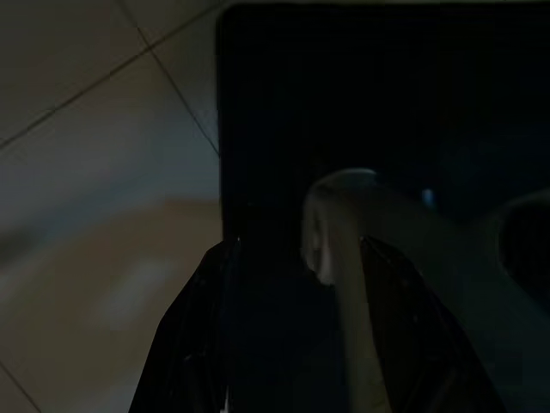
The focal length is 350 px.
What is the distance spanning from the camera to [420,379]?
0.073m

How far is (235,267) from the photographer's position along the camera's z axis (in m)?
0.097

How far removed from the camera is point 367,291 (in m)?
0.108

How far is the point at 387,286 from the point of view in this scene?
92 mm

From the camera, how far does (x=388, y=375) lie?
0.289 ft

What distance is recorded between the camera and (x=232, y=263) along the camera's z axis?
0.311 feet

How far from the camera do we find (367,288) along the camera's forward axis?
108 millimetres

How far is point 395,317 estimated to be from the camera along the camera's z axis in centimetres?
8.5
